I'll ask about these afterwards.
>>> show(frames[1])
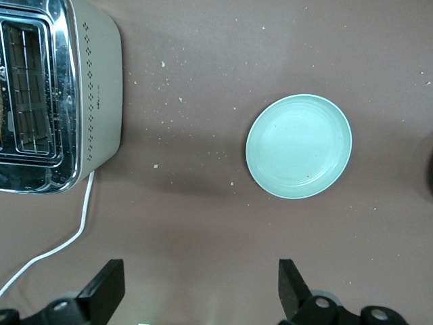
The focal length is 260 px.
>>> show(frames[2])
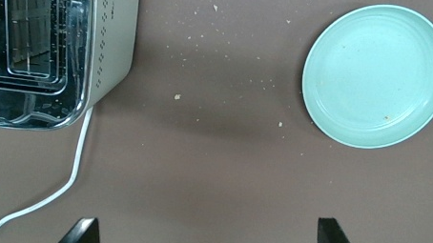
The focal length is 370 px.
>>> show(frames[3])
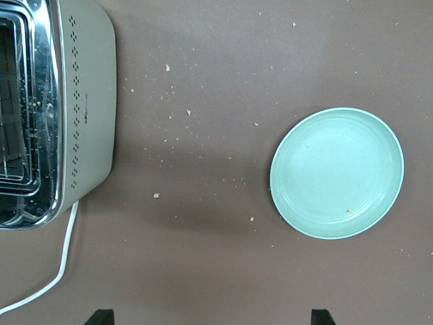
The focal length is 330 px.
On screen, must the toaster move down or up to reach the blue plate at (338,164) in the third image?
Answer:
down
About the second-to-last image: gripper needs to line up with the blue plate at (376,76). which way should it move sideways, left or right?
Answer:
right
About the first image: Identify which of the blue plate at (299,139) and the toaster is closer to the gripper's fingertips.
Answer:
toaster
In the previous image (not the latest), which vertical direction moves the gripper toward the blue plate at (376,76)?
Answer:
up
